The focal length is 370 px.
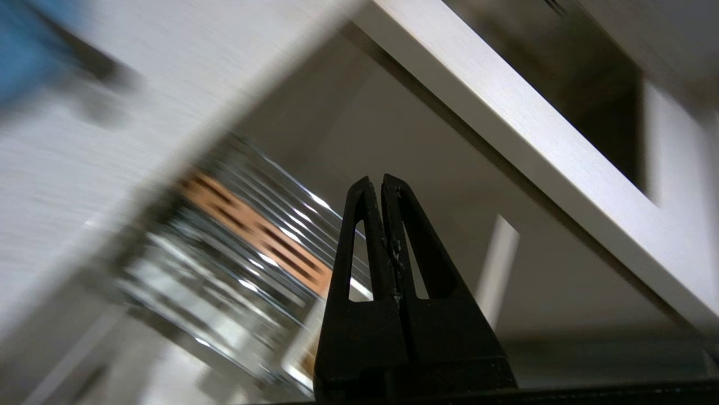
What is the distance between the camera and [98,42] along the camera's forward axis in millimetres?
217

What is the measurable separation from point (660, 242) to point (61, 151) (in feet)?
1.569

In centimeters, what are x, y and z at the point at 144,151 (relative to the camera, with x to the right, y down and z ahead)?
(-12.3, -2.9, 20.6)

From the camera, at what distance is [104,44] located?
0.716 ft

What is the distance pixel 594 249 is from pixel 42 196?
459 millimetres

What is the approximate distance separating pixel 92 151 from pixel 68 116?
24 mm

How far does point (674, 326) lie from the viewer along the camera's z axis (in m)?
0.407

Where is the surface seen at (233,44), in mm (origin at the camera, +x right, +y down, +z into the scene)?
(-89, -112, 256)

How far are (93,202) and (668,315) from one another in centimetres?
54.5

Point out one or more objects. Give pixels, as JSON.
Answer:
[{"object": "rack", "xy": [225, 247]}]

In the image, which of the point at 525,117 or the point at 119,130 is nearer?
the point at 119,130

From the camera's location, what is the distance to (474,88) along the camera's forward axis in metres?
0.288

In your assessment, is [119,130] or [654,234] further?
[654,234]

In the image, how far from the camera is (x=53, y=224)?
178 millimetres

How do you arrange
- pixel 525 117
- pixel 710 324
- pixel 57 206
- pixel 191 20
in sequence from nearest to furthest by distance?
pixel 57 206
pixel 191 20
pixel 525 117
pixel 710 324

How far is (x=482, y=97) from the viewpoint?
28.9cm

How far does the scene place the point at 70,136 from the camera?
193 mm

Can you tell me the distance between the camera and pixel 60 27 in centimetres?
20.8
